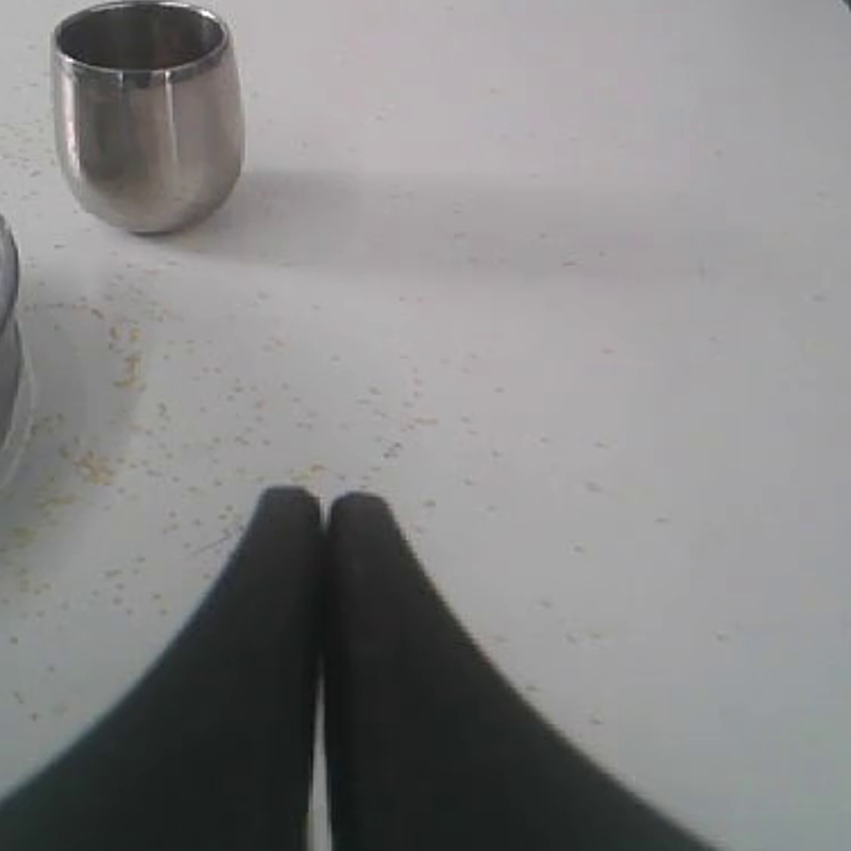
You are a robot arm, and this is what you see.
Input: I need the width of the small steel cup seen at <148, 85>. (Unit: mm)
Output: 70 mm
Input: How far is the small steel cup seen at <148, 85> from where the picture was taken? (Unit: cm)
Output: 40.2 cm
